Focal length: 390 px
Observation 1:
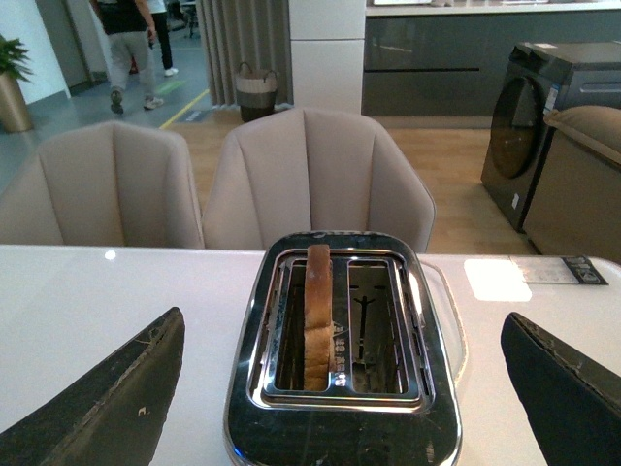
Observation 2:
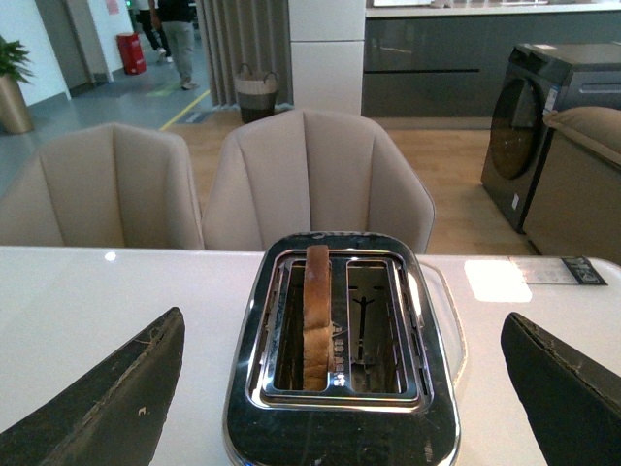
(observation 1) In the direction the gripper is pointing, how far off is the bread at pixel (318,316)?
0.132 m

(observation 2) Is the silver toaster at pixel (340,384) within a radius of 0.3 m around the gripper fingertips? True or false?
true

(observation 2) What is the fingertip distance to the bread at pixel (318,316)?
0.184 m

